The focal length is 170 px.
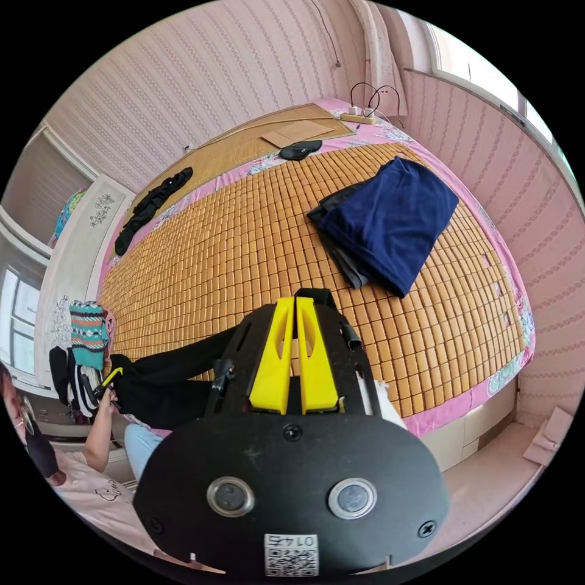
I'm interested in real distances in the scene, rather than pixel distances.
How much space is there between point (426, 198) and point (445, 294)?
0.19 meters

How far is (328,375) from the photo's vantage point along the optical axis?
6.6cm

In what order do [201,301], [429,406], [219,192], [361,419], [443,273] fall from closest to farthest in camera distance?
[361,419] → [429,406] → [443,273] → [201,301] → [219,192]

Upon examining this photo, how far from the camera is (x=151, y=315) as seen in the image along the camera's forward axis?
436 mm

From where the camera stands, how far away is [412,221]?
258 millimetres

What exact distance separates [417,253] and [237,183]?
23.02 inches

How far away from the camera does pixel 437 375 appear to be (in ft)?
0.68

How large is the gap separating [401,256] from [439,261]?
9.8cm

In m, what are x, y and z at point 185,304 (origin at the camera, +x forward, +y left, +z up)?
(0.404, 0.290, -0.019)

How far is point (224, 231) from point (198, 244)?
95mm

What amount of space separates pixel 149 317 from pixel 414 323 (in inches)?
27.56

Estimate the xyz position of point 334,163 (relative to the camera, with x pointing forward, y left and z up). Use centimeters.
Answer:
(41.7, -12.3, 40.7)

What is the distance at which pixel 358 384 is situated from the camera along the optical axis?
0.06 meters

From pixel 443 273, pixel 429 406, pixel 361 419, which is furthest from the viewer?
pixel 443 273

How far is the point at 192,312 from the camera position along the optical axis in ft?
1.27

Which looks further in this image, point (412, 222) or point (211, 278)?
point (211, 278)

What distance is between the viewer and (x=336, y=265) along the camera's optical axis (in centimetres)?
31.9

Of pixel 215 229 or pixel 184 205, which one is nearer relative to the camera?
pixel 215 229

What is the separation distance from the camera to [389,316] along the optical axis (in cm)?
26.2

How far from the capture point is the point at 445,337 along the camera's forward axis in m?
0.22

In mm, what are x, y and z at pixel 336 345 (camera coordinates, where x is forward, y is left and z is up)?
(79, -20, -23)

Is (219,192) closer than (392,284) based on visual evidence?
No

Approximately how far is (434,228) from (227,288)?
1.486ft
